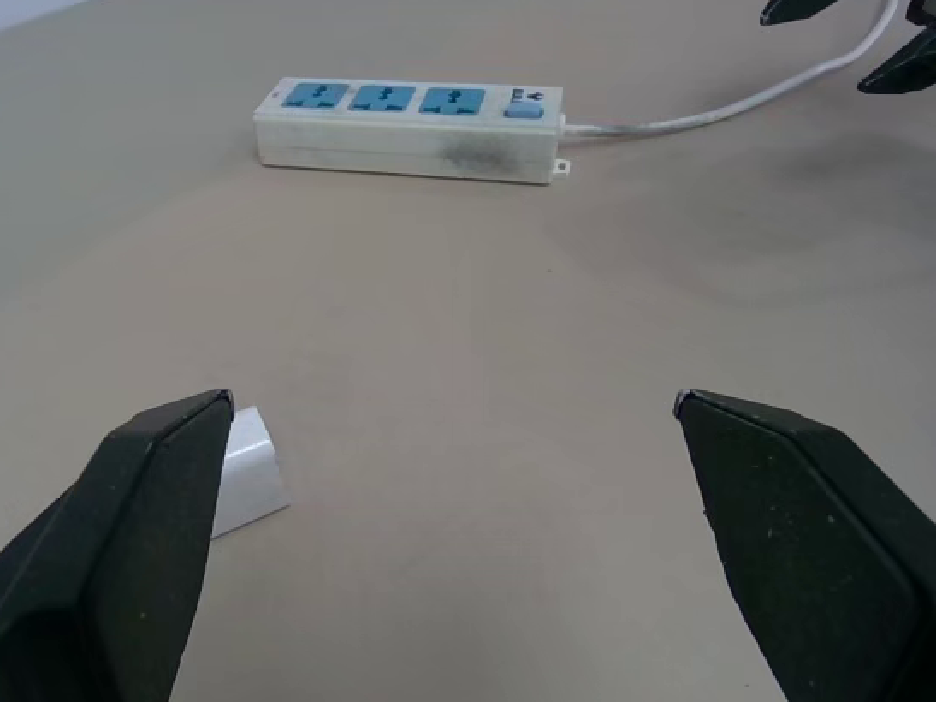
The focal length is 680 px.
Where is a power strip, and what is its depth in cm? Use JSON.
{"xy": [420, 129], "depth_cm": 35.4}
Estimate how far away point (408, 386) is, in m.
0.262
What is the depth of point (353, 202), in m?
0.357
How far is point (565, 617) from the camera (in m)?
0.193
